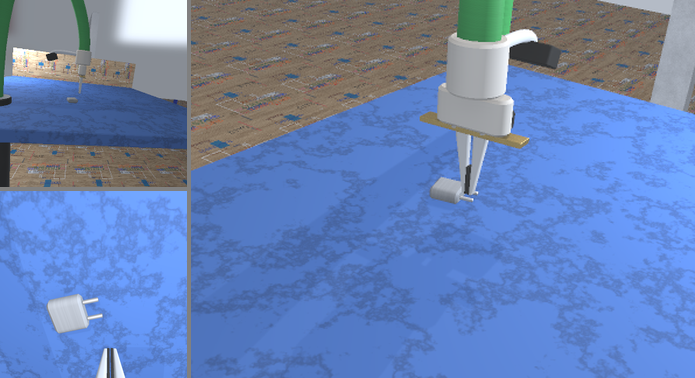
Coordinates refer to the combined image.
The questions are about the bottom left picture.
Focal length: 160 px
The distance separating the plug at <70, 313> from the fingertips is 5.3cm.
